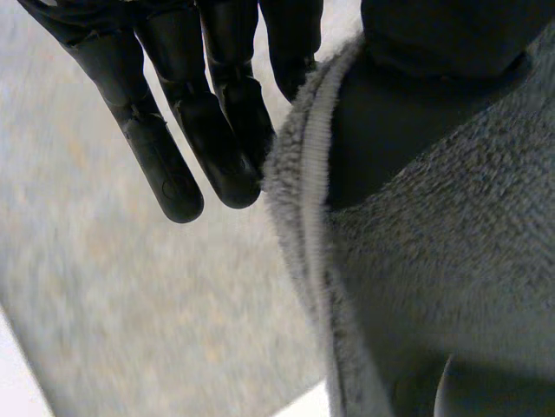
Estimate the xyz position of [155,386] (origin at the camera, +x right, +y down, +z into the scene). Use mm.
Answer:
(-207, 295, 570)

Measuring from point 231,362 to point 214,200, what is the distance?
11.43 inches

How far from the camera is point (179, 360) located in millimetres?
581

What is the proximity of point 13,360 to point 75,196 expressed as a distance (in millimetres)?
276

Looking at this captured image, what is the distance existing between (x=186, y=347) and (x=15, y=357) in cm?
26.1

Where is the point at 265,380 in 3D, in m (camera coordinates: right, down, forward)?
(-0.022, 0.293, 0.590)

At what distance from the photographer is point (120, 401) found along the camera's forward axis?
0.560 m

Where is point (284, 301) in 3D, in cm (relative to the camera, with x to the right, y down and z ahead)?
(1.0, 16.4, 61.8)

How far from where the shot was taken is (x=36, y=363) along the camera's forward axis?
0.555 metres

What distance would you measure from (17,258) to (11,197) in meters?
0.109

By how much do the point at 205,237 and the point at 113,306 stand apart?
19.6cm

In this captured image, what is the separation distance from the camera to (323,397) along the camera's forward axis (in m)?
0.567

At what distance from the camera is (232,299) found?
60.9cm

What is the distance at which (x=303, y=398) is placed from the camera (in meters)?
0.585

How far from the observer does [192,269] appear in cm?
61.1

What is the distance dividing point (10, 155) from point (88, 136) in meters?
0.135

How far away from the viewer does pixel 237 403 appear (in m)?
0.578

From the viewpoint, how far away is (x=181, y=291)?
1.976 feet
